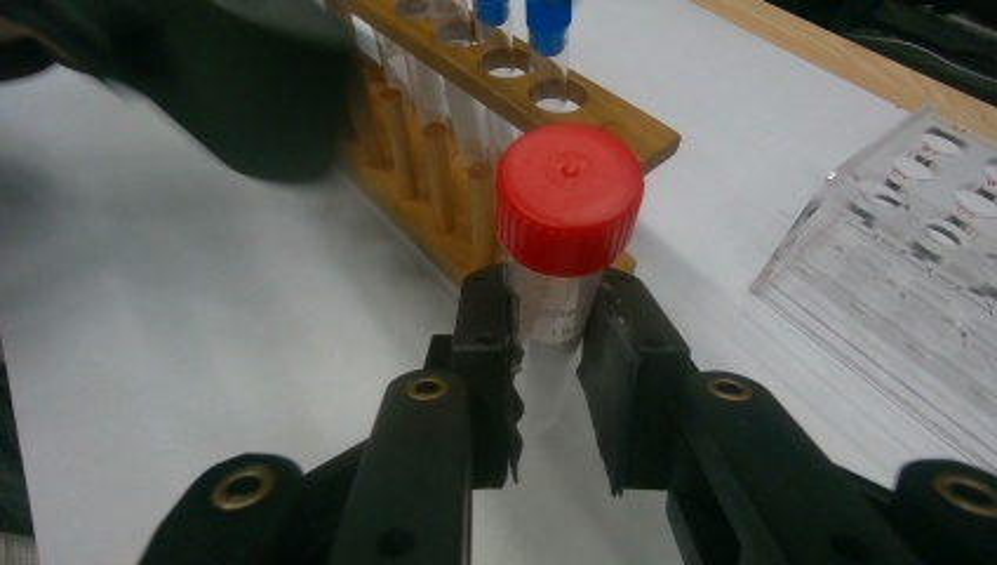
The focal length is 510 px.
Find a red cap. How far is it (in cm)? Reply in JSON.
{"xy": [570, 180], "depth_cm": 5.9}
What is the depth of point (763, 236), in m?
0.269
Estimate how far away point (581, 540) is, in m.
0.181
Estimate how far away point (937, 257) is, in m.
0.173
